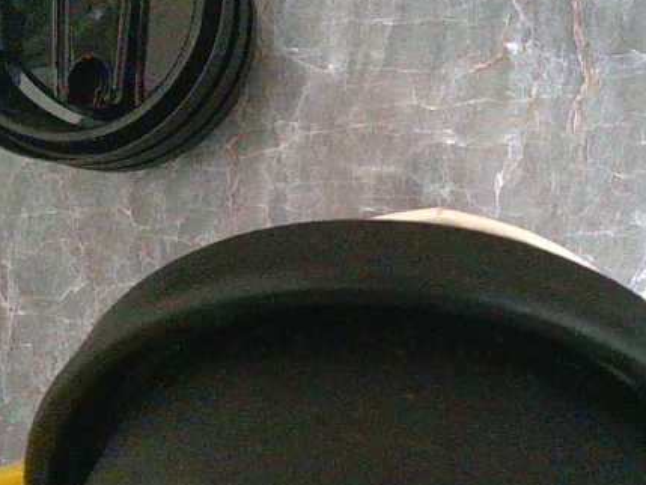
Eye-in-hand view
Given 10 cm, is the point at x=80, y=327 nearer the camera than that? Return JSON. -> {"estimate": false}
Where along the depth axis is the point at x=548, y=122, counting from the camera, in centimetres? Return JSON. -> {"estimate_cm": 18.8}
So is the point at x=437, y=67 further from the camera than 30 cm, would you say? Return JSON. -> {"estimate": false}
What distance separates the point at x=380, y=71 from the point at x=86, y=286, in centimetres? Return JSON. -> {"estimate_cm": 12.9}
What is the Euclidean distance between the point at x=80, y=327 and the point at x=109, y=207, in centimetres? Return JSON. -> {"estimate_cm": 4.6}
How far is the point at x=86, y=286 from where the picture was taken, in centimetres? Return JSON. -> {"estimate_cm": 22.1}
Estimate, in the real 3D scene, the distance from the point at x=437, y=67 to the point at x=241, y=327. Use centimetres. Return JSON. -> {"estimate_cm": 15.2}
